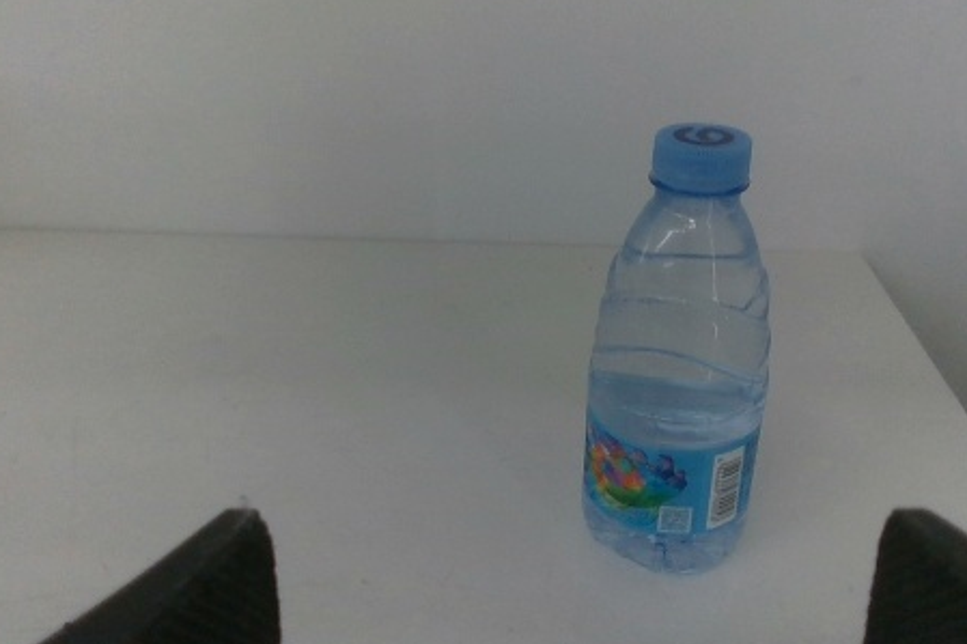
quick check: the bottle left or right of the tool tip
right
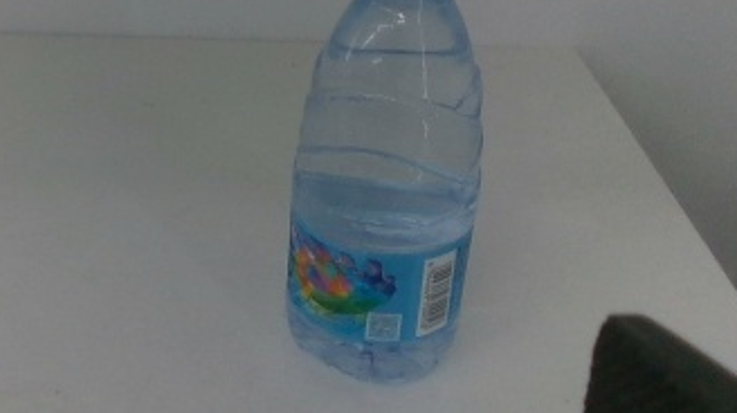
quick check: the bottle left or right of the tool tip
right
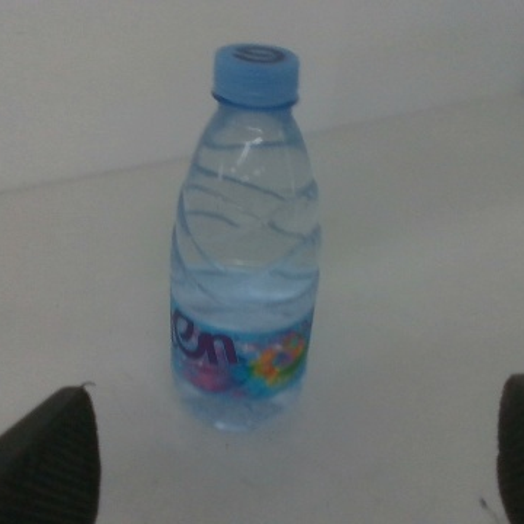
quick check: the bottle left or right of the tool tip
left
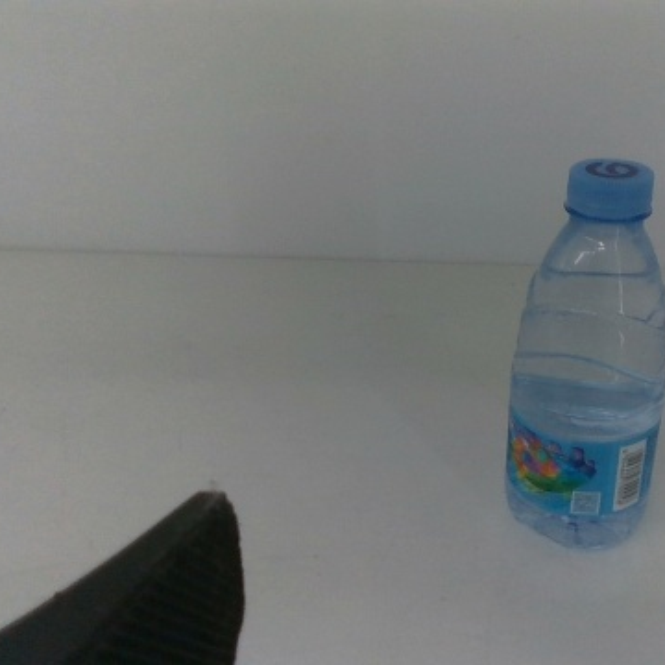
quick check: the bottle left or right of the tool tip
right
